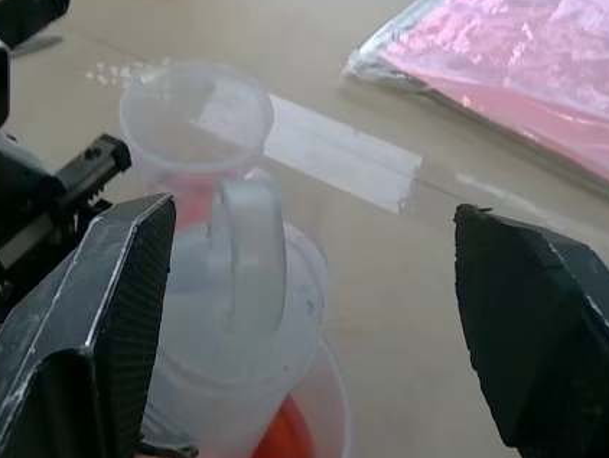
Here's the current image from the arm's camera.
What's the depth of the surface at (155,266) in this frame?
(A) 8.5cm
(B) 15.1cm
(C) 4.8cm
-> A
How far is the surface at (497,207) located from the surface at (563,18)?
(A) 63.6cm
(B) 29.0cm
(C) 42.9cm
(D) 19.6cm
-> D
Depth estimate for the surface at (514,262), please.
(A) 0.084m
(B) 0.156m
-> A
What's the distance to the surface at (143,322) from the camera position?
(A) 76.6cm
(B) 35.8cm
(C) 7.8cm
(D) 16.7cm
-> C
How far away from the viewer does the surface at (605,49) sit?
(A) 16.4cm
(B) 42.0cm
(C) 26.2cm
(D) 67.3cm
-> B
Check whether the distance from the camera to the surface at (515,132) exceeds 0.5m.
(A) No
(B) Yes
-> A
